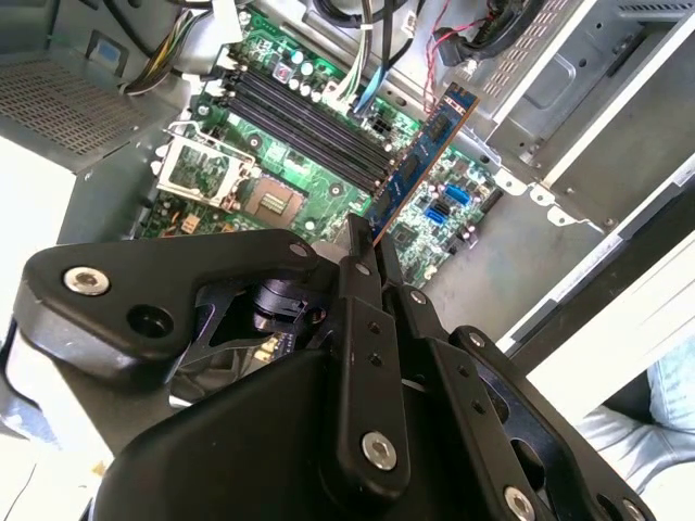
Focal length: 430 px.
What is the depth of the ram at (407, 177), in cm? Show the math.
Physical span ≈ 5.6 cm
Endpoints: (372, 230), (466, 90)
Span in pixels = √((466 − 372)² + (230 − 90)²) = 169 px
Depth = focal length × physical span / span in pixels = 430 × 5.6 / 169 = 14.2 cm
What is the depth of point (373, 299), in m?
0.113
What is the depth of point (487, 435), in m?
0.075
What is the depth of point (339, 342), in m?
0.085
